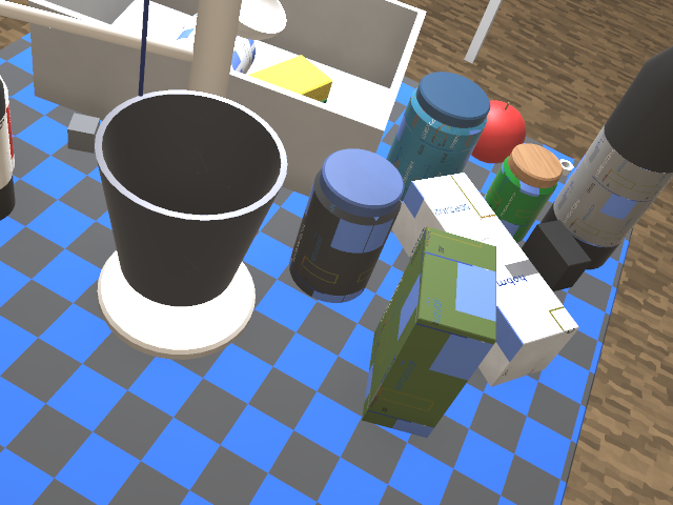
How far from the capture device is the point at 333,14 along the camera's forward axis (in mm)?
947

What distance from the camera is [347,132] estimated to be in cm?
75.7

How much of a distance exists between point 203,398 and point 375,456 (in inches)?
6.16

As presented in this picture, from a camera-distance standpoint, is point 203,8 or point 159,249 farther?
point 203,8

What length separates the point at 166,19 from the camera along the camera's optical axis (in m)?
0.981

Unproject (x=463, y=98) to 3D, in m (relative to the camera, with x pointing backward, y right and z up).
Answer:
(-0.790, 0.134, 0.163)

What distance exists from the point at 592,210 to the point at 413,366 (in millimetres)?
333

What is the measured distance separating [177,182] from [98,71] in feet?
1.483

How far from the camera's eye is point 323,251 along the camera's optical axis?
685 millimetres

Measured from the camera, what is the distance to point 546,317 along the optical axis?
69.6cm

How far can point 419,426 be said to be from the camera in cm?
65.4

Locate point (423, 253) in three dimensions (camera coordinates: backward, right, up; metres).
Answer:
(-0.599, 0.070, 0.000)

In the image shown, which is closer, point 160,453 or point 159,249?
point 159,249

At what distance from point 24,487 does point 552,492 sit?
43.9 centimetres

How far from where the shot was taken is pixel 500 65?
275.9 cm

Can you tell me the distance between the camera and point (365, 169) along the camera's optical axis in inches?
26.32
